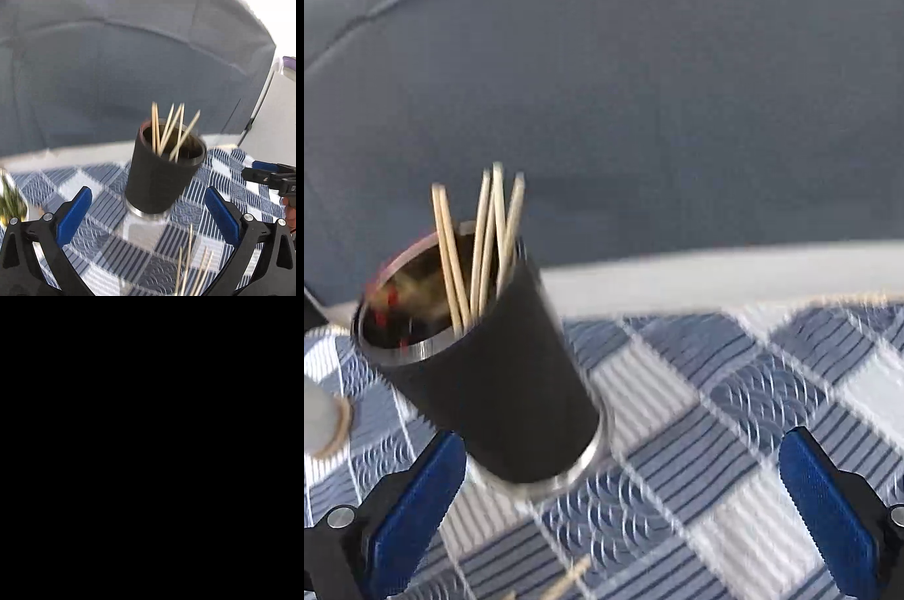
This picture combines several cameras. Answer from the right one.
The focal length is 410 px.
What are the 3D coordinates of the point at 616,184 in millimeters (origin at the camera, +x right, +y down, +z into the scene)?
(10, -101, 342)

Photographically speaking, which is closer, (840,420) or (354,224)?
(840,420)

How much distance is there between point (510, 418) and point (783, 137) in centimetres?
28.5

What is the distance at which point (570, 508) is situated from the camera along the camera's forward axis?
0.253 metres

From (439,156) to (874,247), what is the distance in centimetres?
43.0

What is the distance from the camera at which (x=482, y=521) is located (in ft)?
0.846

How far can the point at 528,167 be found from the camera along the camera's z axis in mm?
340

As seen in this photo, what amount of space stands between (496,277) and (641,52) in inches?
7.48

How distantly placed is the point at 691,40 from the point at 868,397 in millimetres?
288

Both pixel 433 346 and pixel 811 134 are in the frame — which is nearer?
pixel 433 346

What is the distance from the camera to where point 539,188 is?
13.99 inches

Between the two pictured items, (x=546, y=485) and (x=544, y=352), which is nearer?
(x=544, y=352)

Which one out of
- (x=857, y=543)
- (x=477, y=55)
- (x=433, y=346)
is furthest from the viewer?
(x=477, y=55)

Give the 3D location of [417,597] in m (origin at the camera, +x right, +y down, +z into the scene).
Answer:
(-0.143, 0.219, 0.218)

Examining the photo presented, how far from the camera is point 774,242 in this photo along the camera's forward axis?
36.3cm

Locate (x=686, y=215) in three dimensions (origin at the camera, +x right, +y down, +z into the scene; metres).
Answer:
(0.075, -0.077, 0.358)

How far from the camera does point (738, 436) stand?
0.259m

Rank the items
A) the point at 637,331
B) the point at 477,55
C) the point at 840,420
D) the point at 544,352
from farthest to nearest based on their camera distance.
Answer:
the point at 637,331 > the point at 477,55 > the point at 840,420 > the point at 544,352

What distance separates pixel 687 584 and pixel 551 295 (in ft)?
0.995

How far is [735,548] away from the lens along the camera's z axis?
206 millimetres

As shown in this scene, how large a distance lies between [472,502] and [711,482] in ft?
0.585

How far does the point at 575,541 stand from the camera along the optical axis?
0.235 meters

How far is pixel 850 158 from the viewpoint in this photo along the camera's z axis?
11.10 inches
